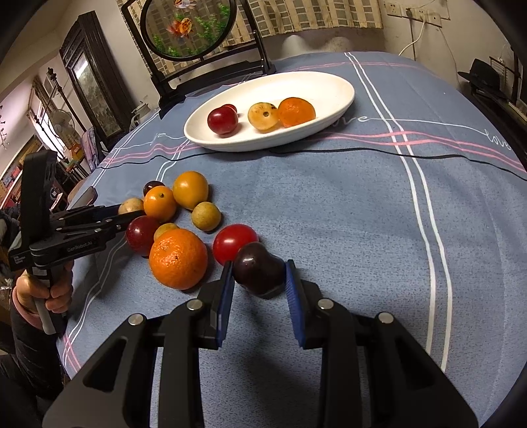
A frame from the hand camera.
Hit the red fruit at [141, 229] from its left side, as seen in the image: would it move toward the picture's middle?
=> Yes.
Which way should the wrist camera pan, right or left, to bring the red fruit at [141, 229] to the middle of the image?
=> Left.
